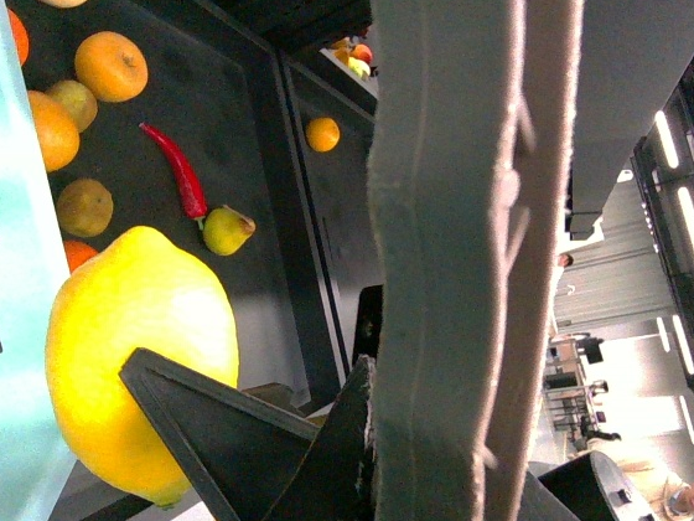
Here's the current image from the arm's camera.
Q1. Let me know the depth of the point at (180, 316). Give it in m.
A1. Looks like 0.141 m.

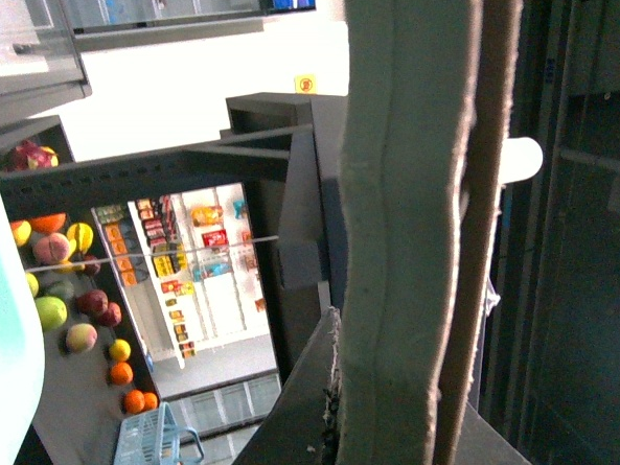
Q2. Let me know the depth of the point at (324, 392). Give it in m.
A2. Looks like 0.072 m.

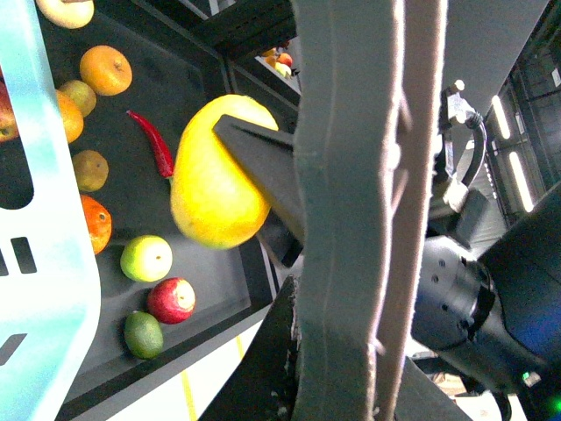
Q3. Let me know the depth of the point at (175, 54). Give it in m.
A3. Looks like 0.859 m.

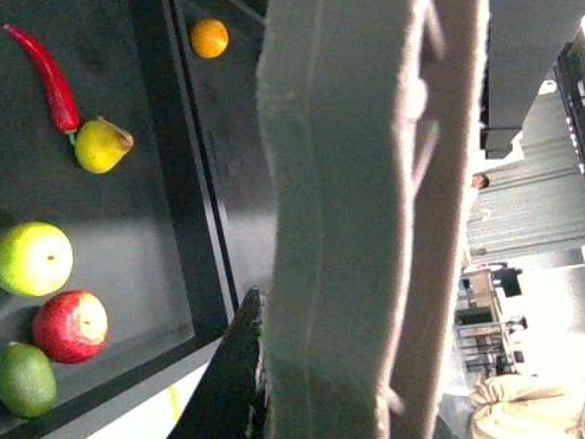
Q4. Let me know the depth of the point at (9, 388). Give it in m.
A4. Looks like 0.518 m.

